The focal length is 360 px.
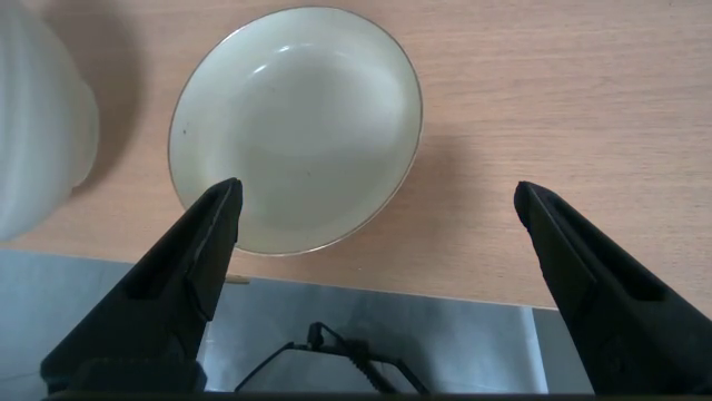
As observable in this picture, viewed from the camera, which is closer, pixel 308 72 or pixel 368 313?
pixel 308 72

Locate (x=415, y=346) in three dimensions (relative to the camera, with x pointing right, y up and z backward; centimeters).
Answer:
(14.2, -35.3, -88.2)

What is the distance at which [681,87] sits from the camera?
0.618ft

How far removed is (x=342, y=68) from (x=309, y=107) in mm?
33

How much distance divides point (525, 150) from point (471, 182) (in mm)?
33

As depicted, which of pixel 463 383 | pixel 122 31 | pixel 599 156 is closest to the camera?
pixel 599 156

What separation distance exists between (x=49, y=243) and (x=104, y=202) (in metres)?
0.043

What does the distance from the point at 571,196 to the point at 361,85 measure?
132mm

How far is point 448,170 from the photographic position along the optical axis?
19.8cm

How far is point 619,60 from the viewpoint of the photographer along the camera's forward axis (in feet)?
0.655

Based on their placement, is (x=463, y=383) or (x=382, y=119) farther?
(x=463, y=383)

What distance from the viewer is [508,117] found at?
7.92 inches

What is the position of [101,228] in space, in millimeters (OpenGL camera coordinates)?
(-161, -18, -230)

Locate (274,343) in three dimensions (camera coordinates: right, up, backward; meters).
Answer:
(-0.220, -0.383, -0.978)

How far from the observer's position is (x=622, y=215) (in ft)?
0.570

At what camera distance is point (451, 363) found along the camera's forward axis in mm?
855

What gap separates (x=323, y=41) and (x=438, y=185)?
4.67 inches

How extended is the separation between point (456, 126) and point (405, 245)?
73 mm

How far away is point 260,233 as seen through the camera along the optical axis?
0.203 m

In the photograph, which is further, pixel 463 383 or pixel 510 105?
pixel 463 383

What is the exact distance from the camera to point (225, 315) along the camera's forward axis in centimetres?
102.9

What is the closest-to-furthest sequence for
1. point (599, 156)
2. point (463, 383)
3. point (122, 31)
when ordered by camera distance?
1. point (599, 156)
2. point (122, 31)
3. point (463, 383)

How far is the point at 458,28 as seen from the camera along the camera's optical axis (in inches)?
8.93
